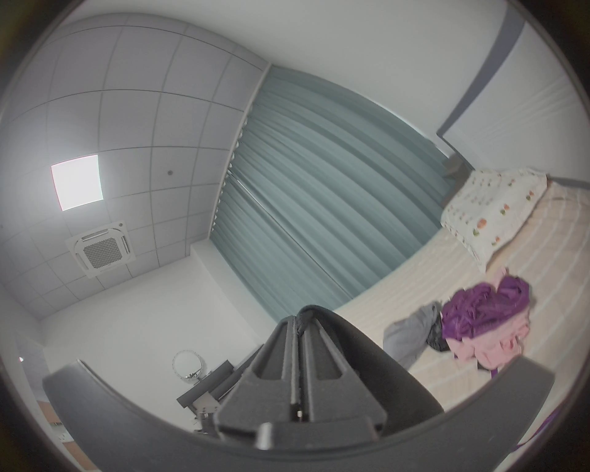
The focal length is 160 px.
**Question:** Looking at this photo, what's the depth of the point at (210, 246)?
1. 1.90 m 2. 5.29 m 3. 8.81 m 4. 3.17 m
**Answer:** 4

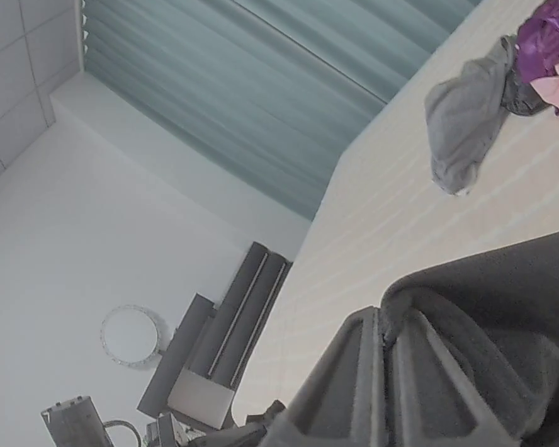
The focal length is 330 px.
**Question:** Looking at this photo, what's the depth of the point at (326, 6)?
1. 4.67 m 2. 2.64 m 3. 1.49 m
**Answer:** 3

